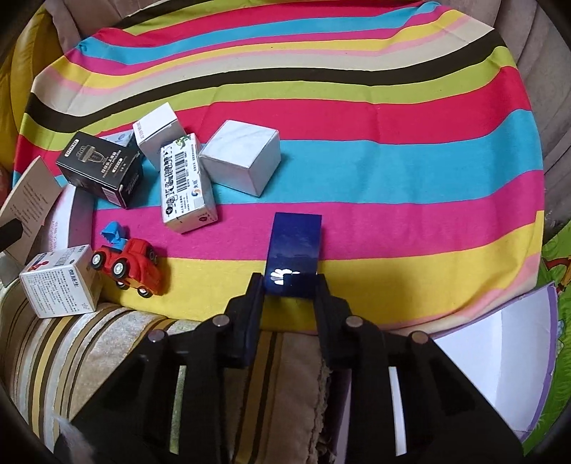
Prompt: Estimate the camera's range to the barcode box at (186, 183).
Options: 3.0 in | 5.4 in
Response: 5.4 in

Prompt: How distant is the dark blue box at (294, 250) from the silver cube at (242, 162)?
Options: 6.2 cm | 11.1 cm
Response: 6.2 cm

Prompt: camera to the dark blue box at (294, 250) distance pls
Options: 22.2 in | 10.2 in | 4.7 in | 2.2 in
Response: 4.7 in

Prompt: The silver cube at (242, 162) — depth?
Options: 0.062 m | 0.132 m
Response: 0.132 m

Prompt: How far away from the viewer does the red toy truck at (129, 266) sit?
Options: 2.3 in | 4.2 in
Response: 4.2 in

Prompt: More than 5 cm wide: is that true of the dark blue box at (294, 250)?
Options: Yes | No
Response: No

